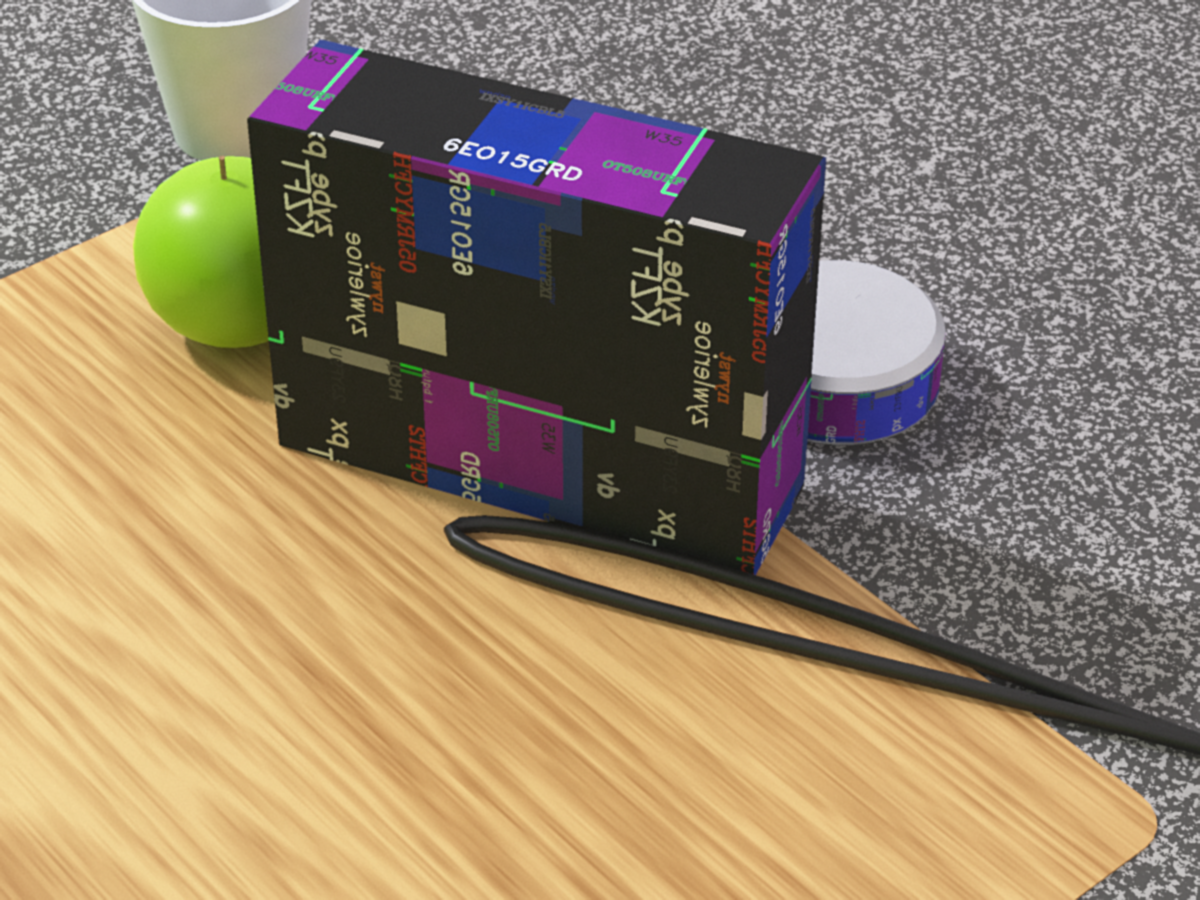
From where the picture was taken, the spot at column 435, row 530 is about one thousand forty-eight millimetres away.
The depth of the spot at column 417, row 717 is nine hundred seventy-three millimetres.
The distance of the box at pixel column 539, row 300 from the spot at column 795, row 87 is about three hundred forty-five millimetres.
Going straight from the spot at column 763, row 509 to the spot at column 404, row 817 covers one hundred eighty-two millimetres.
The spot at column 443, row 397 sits one thousand thirty-two millimetres from the camera.
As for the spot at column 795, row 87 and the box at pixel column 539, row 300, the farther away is the spot at column 795, row 87.
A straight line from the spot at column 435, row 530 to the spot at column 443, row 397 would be fifty-four millimetres long.
